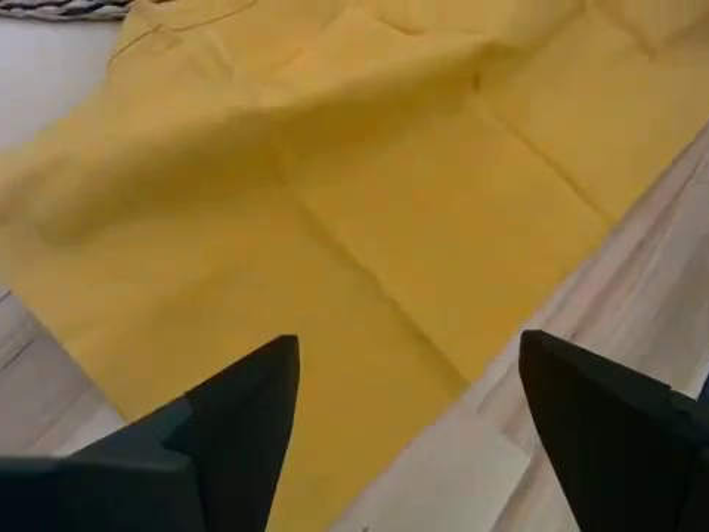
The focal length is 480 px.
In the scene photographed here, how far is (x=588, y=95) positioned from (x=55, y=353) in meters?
0.30

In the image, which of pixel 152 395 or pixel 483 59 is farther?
pixel 483 59

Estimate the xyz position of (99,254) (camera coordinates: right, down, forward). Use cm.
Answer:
(-10.4, -0.5, 19.8)

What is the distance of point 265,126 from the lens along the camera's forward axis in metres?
0.22

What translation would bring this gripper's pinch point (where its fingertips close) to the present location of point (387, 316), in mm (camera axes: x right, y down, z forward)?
(1, 3, 104)

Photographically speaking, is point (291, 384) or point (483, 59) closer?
point (291, 384)

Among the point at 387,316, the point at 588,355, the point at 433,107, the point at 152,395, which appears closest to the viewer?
the point at 588,355

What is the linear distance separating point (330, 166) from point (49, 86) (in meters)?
0.14

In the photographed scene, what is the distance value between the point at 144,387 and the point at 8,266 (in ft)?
0.24

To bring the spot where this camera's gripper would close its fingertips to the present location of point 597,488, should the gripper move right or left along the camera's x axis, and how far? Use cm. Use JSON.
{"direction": "right", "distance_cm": 2.6}

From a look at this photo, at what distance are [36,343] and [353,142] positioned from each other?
16.2 centimetres

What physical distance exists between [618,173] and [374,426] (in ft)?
0.63

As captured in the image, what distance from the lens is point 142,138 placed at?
200mm

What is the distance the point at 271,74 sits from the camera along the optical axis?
0.773ft

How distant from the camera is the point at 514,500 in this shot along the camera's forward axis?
0.642 feet

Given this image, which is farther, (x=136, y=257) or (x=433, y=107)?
(x=433, y=107)

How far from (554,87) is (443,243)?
0.12 metres

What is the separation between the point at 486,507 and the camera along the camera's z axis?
0.634 ft

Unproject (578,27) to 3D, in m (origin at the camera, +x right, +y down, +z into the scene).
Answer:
(0.138, -0.147, 0.289)

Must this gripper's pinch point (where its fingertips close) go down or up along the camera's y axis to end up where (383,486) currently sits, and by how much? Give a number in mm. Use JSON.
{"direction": "down", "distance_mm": 68}

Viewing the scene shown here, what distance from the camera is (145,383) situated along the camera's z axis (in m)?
0.19

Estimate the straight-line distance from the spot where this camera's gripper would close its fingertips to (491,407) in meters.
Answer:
0.12

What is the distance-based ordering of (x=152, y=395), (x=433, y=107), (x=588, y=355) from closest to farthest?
(x=588, y=355) → (x=152, y=395) → (x=433, y=107)

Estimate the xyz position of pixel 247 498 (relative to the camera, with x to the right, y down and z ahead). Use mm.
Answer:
(-16, 36, 73)

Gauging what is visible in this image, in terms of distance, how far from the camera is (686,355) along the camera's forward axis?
230 millimetres

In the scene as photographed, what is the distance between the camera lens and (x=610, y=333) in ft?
0.75

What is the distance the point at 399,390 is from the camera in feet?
0.67
